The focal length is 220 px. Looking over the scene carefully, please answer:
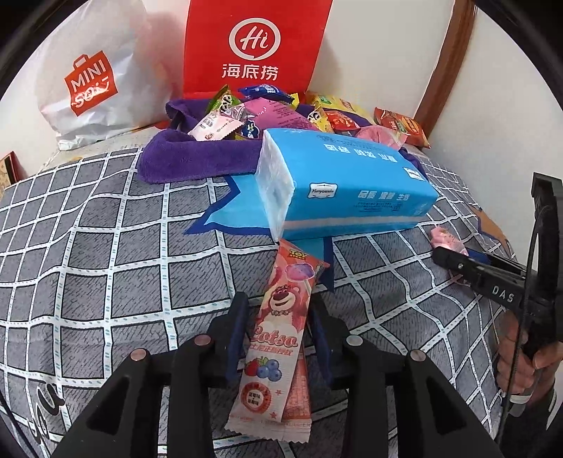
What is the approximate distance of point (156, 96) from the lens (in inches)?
9.99

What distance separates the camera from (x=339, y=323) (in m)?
0.091

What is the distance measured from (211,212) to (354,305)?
0.128 m

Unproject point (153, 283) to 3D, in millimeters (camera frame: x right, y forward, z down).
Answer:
(-78, 119, 24)

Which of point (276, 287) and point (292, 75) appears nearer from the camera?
point (276, 287)

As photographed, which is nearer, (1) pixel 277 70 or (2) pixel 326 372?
(2) pixel 326 372

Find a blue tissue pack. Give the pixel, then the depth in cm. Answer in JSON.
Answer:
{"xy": [345, 187], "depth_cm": 13.0}

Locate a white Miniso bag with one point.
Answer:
(92, 74)

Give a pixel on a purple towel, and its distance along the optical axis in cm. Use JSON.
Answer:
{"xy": [197, 159], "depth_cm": 17.6}

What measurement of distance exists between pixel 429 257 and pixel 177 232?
0.233 metres

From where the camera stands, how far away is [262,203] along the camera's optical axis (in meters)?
0.181

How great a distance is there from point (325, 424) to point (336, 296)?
83 mm

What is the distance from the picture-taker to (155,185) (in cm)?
17.9

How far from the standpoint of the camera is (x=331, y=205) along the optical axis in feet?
0.456

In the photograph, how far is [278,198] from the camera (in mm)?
144

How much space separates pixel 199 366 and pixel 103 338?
3.19 inches

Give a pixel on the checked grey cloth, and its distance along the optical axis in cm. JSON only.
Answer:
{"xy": [106, 254], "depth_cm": 12.3}

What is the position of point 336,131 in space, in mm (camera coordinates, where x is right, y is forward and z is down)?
(79, 252, -151)

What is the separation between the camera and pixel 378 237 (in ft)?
0.606

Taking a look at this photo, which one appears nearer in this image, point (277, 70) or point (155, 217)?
point (155, 217)

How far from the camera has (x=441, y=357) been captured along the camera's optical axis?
106 millimetres

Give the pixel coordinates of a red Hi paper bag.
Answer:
(257,46)
